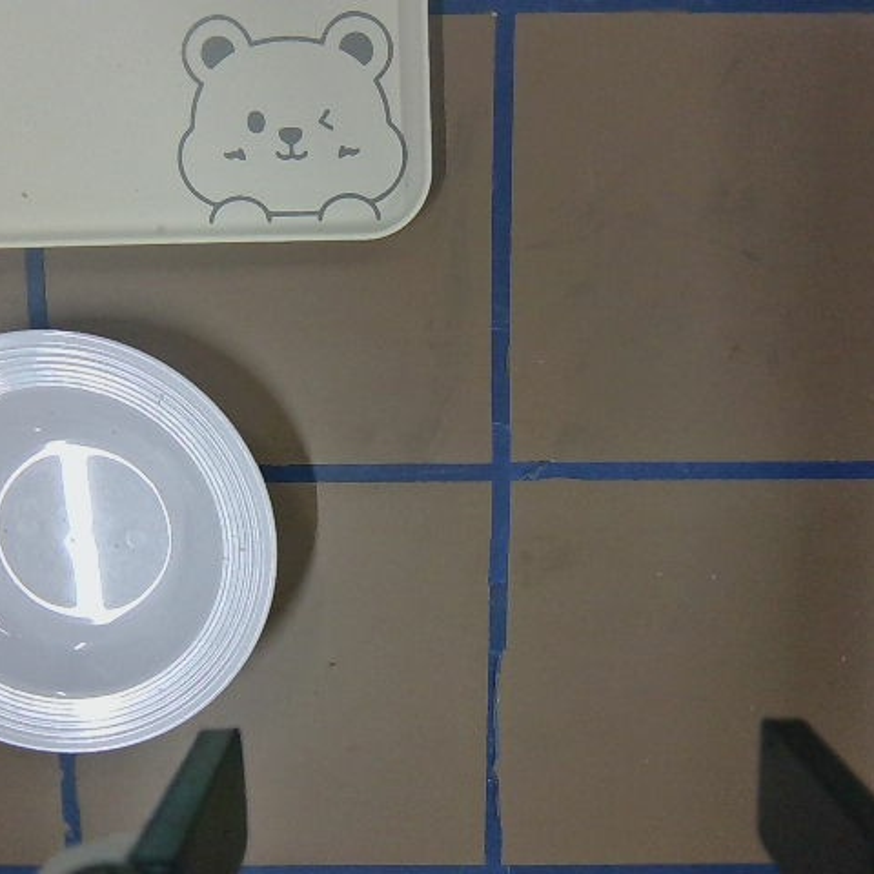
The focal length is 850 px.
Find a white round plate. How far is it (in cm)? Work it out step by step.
Location: (59, 539)
Edge pixels: (61, 332), (61, 751)
Size in pixels = 751 - 332 = 419 px
Physical size ≈ 22.5 cm
Depth = focal length × physical size / size in pixels = 850 × 22.5 / 419 = 45.6 cm
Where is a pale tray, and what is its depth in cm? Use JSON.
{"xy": [28, 126], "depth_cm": 42.8}
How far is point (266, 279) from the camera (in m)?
0.442
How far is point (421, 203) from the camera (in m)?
0.429
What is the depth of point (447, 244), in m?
0.440
